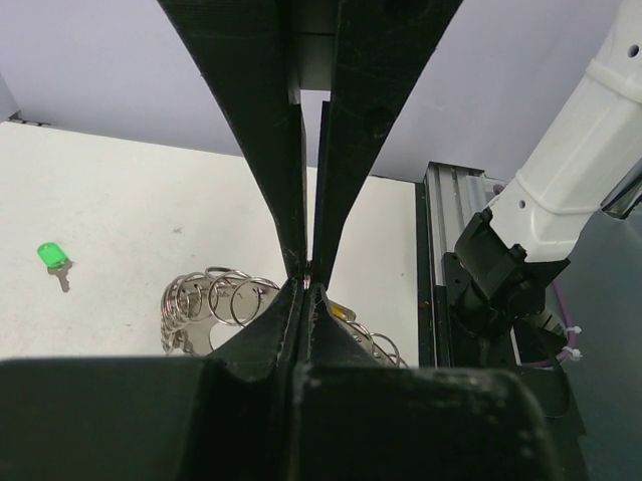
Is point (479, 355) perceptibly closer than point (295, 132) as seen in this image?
No

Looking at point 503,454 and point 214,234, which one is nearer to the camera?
point 503,454

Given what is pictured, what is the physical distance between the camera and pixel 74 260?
18.57 inches

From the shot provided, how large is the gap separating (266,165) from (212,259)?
1.316ft

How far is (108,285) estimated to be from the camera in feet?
1.478

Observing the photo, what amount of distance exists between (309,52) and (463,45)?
1.714ft

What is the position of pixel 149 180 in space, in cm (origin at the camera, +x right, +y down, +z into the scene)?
(-25.5, -8.9, 58.4)

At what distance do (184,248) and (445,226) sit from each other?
361 millimetres

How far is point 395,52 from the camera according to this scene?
81mm

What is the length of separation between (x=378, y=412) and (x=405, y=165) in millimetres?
673

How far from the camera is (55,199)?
0.541 meters

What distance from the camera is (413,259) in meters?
0.519

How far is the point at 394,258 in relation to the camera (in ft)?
1.697

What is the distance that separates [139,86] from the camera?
0.640 metres

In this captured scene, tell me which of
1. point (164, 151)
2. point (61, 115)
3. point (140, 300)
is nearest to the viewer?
point (140, 300)

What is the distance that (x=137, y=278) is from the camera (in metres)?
0.461

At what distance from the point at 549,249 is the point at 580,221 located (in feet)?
0.104

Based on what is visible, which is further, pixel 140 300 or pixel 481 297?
pixel 140 300

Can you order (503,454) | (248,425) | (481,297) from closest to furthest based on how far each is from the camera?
(503,454)
(248,425)
(481,297)

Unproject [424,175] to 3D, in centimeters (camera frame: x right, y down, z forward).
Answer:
(17.8, -11.2, 68.0)

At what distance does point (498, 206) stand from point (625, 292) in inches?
12.09

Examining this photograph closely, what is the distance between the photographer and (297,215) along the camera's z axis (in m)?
0.126

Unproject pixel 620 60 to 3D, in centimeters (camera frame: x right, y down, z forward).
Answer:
(18.7, -11.2, 24.6)
